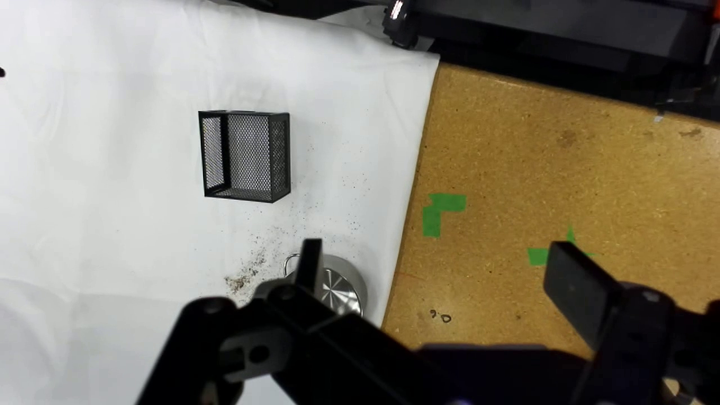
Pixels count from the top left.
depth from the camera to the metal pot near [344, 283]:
56cm
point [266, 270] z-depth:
63cm
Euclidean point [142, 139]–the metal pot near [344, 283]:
38cm
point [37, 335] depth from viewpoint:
78cm
